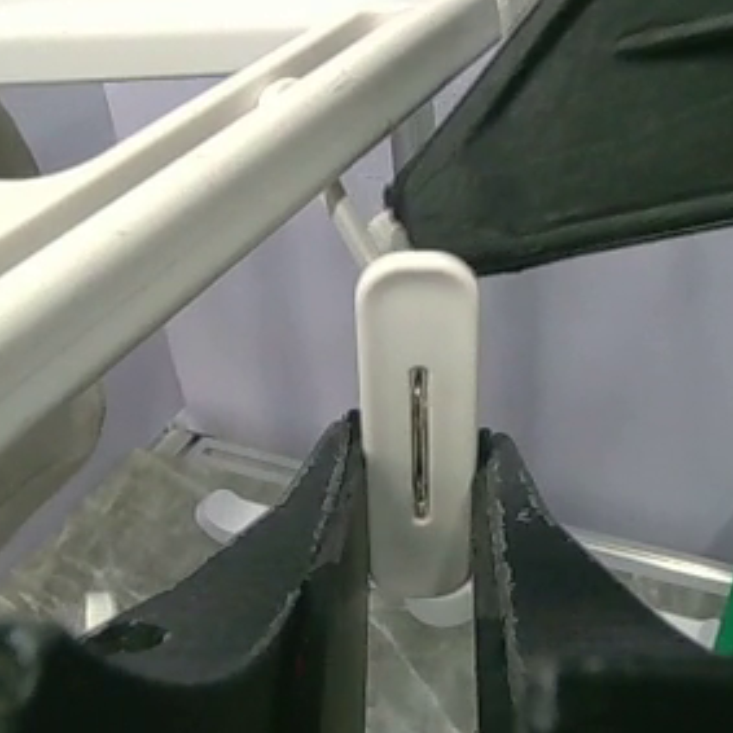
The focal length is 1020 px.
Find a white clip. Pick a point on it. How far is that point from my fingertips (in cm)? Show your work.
Where the fingertips would meet: at (432, 451), depth ≈ 14.9 cm
White clip: at (418, 353), depth ≈ 12.3 cm
Forward = object depth - fingertip depth = 12.3 - 14.9 = -2.6 cm
Right of the fingertips ≈ -0.1 cm
Down from the fingertips ≈ -1.5 cm
Distance = sqrt(forward^2 + right^2 + down^2) = sqrt((-2.6)^2 + (-0.1)^2 + (-1.5)^2) = 3.0 cm
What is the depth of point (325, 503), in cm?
11.1
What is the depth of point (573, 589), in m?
0.09
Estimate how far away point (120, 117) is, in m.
0.73
